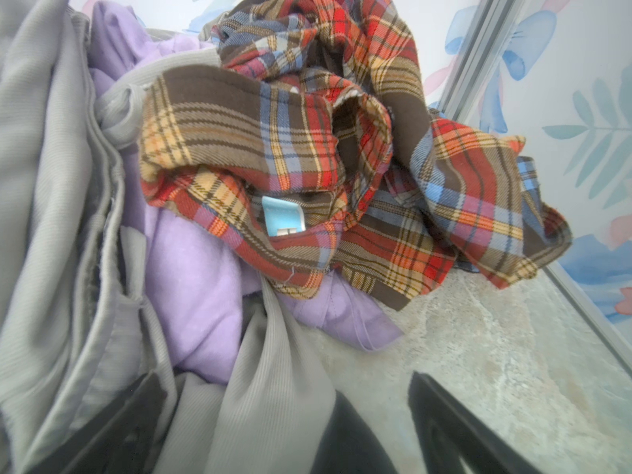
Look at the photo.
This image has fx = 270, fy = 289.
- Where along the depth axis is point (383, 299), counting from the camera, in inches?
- 7.3 inches.
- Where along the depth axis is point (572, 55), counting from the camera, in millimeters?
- 300 millimeters.
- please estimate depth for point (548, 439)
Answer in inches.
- 6.5 inches.
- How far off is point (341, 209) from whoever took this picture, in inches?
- 6.2 inches.
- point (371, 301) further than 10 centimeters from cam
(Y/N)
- Y.
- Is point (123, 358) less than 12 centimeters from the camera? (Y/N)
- Y.
